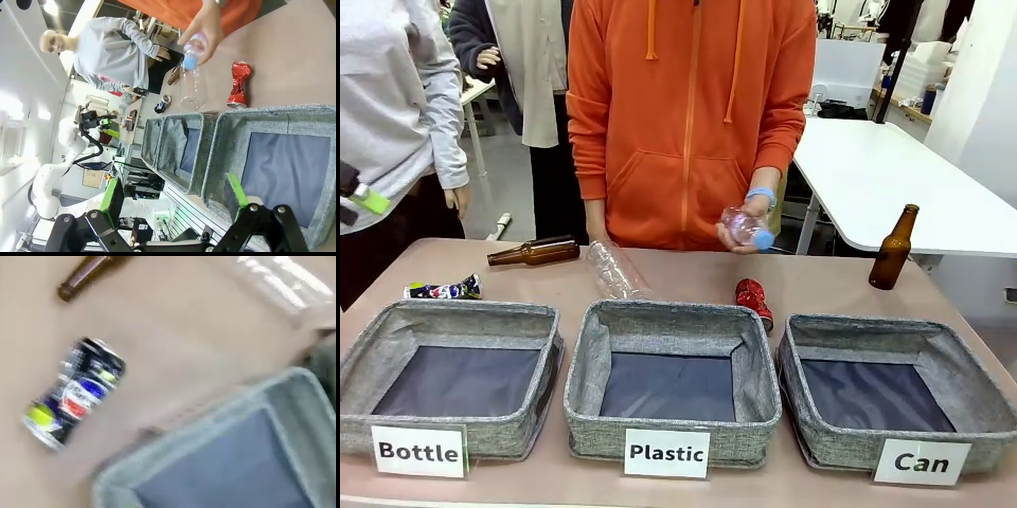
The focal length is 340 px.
Operator: distance camera the Bottle basket located at x=228, y=487
[cm] Digits only.
Robot: 40.7
Operator: depth of the point at x=329, y=478
[cm] Digits only.
Robot: 40.5
Operator: State how much farther from the camera the point at x=143, y=256 is than the point at x=89, y=498. [cm] Digits only.
Robot: 9.7
Operator: What's the camera's distance to the point at x=202, y=400, in cm? Digits only.
Robot: 42.4
Operator: Give the 3D distance separating the point at x=143, y=256 and the Bottle basket located at x=228, y=487. [cm] Digits only.
Robot: 33.7
